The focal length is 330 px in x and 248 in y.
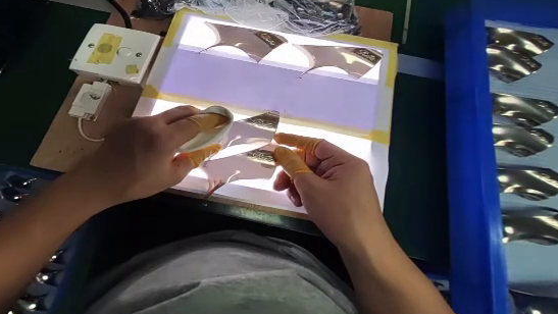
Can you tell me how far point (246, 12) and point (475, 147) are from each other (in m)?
0.326

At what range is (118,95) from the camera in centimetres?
37.4

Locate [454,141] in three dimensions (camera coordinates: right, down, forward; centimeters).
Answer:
(20.9, -3.2, 46.2)

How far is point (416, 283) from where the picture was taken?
0.315 meters

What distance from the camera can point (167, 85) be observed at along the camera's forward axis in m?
0.378

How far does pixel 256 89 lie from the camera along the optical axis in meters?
0.393

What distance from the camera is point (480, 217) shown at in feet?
1.350

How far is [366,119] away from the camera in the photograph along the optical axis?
418 mm

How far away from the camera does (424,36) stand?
1.653ft

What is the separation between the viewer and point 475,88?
0.416 metres

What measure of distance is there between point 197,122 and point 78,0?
31.9cm

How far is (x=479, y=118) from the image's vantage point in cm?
41.6

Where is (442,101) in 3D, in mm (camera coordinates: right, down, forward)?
(217, -105, 487)

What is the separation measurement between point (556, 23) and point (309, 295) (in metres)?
0.601

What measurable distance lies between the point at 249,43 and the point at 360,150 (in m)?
0.211

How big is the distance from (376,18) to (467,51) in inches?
5.14

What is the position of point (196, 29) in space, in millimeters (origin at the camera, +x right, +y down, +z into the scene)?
(-100, -209, 365)

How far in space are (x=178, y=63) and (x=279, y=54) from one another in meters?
0.129
